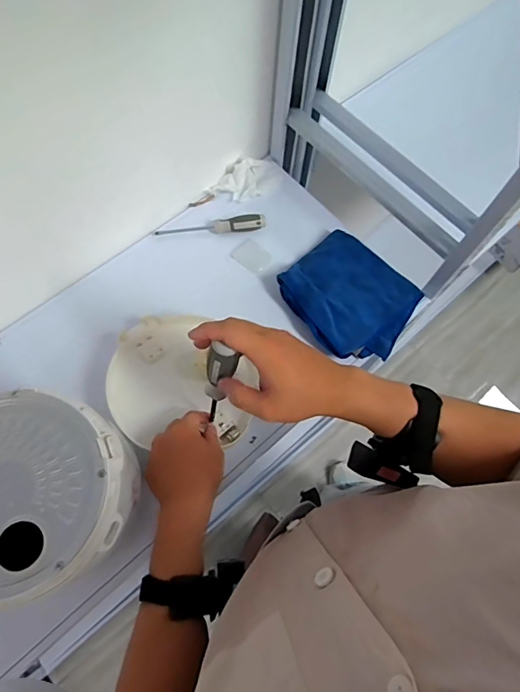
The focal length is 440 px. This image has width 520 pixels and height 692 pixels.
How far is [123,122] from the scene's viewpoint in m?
0.712

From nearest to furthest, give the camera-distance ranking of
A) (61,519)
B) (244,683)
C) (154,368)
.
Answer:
(244,683) < (61,519) < (154,368)

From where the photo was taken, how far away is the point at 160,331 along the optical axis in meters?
0.669

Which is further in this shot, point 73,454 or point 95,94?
point 95,94

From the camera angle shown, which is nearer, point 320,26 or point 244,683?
point 244,683

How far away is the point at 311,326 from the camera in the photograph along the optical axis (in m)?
0.681

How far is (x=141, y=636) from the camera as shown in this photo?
407mm

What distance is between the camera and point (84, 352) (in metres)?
0.678

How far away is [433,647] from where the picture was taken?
226mm

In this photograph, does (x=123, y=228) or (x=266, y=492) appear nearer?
(x=123, y=228)

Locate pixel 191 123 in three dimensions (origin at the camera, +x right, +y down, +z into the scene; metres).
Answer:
(-0.115, -0.374, 0.736)

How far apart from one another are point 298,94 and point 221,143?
0.153 m

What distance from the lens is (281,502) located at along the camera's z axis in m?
1.534

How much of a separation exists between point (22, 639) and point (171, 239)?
81.0 cm

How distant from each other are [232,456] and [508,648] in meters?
0.447

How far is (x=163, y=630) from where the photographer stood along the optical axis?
0.406 m

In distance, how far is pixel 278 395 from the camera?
0.405 meters

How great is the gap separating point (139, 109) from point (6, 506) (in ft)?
1.993

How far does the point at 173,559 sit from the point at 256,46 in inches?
27.59

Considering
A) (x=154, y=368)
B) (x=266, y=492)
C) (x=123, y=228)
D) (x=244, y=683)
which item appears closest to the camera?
(x=244, y=683)

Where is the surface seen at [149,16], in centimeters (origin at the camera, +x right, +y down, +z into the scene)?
(-15.7, -46.7, 62.0)

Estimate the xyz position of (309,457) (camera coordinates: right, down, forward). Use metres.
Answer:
(0.174, 0.394, 1.543)

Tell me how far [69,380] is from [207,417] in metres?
0.228
